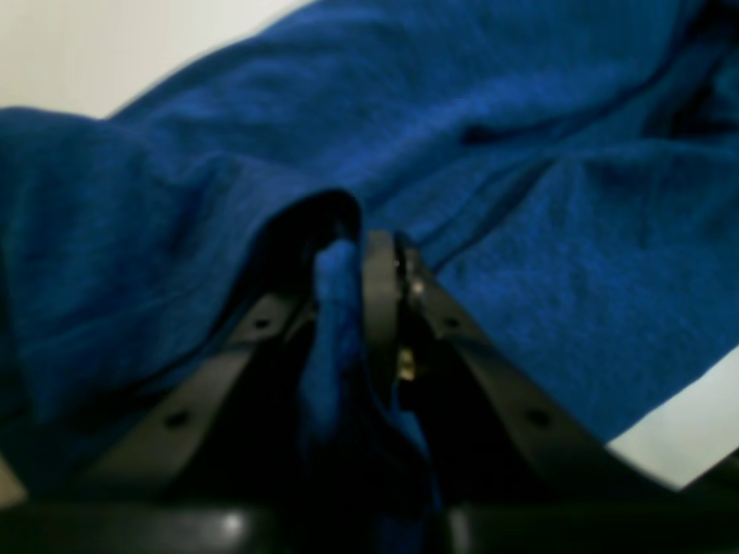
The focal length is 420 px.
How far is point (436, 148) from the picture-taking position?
146 mm

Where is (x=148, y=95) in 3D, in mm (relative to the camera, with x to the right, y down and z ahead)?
(-76, -62, 141)

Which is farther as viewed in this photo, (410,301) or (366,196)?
(366,196)

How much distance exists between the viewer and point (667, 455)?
0.510ft

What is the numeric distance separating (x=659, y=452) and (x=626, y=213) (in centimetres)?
9.0

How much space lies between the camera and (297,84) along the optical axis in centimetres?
14.7

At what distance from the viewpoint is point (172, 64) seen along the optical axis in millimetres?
162

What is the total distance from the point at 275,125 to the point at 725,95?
16.7 centimetres

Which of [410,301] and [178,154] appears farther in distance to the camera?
[178,154]

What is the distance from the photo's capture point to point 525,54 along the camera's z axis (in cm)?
16.0

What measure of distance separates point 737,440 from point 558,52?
162mm

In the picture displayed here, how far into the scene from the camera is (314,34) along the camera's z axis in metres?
0.150

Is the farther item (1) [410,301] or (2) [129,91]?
(2) [129,91]

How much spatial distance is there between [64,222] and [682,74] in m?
0.229

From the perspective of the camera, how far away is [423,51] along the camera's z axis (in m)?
0.155

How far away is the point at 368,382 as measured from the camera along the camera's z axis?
0.098 m

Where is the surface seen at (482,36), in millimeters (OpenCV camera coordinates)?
(42, -90, 158)

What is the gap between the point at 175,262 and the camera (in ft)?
0.421

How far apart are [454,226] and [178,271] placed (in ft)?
0.300

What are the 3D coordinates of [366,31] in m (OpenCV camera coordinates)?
(-0.001, -0.088, 0.151)

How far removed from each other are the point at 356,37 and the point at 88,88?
10.5 cm
